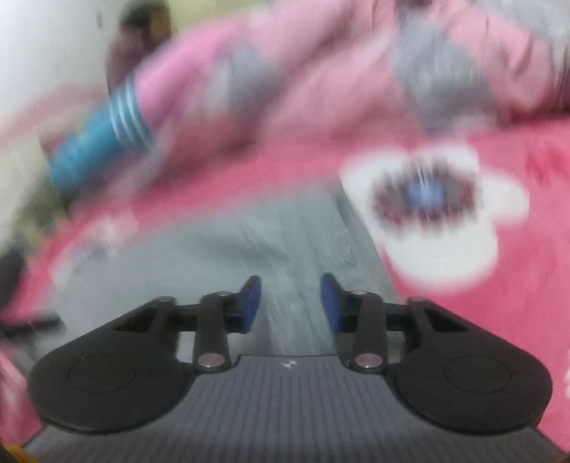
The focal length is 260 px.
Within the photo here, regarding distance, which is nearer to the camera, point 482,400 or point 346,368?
point 482,400

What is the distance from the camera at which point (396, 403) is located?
41 millimetres

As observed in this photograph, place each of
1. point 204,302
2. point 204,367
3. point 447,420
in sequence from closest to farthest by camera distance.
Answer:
point 447,420 < point 204,367 < point 204,302

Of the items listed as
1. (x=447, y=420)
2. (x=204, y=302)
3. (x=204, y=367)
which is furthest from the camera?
(x=204, y=302)

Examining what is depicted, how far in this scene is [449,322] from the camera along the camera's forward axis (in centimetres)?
6.9

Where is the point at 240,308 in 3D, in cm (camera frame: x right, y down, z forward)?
(-1.5, 2.7, 9.0)

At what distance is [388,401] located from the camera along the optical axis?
4.1cm

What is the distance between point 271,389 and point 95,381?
0.039 m

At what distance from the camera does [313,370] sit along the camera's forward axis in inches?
2.14

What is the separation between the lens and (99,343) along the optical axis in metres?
0.053

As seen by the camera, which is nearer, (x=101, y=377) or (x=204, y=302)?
(x=101, y=377)

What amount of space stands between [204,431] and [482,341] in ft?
0.224

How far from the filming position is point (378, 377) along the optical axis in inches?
1.95

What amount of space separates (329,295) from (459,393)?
2.84 inches

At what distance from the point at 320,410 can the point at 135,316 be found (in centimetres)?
6.3

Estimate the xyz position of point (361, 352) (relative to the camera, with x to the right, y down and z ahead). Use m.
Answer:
(0.019, 0.030, 0.060)

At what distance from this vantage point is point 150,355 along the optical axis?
5.3 cm

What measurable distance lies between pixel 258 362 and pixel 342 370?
0.066ft

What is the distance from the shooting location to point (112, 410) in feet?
0.115

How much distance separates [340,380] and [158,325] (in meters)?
0.052

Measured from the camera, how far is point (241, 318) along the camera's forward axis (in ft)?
0.288

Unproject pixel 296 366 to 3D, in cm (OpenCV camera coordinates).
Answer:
(0.3, 3.2, 5.7)
